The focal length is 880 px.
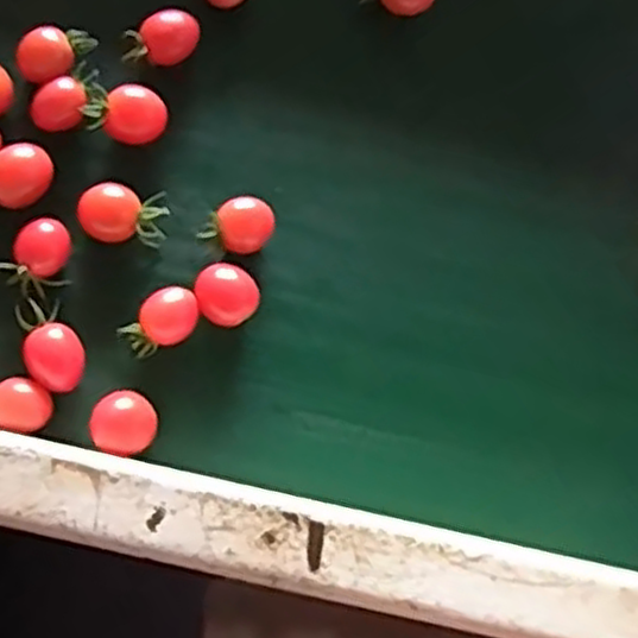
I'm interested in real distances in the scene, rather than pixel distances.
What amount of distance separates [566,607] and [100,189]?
25.2cm

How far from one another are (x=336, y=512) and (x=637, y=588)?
115 millimetres

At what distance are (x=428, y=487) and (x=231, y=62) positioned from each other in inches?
8.59

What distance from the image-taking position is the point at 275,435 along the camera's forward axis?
0.395 m

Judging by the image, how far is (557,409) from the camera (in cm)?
42.1

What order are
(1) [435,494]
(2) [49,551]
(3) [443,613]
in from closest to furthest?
(3) [443,613] → (1) [435,494] → (2) [49,551]

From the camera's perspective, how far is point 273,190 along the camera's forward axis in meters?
0.409

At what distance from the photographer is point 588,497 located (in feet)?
1.345

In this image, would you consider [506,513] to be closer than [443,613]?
No

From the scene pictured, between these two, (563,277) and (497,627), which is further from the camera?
(563,277)

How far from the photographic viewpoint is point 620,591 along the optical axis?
0.351 meters

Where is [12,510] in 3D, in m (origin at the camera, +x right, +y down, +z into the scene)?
(-0.116, 0.072, 0.320)

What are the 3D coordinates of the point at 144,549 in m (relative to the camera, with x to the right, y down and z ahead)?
(-0.067, 0.087, 0.328)

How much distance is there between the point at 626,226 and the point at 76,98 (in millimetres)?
266

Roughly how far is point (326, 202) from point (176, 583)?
10.77 inches

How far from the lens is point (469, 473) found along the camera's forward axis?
0.404 metres

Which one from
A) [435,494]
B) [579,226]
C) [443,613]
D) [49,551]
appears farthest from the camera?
[49,551]

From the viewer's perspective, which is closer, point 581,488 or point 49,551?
point 581,488

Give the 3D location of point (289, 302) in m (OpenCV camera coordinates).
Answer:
(-0.015, -0.008, 0.404)

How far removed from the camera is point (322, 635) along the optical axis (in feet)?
2.932

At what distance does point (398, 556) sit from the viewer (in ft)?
1.117

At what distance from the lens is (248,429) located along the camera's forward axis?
0.395 m

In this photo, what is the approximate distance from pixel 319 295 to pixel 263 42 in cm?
12.8
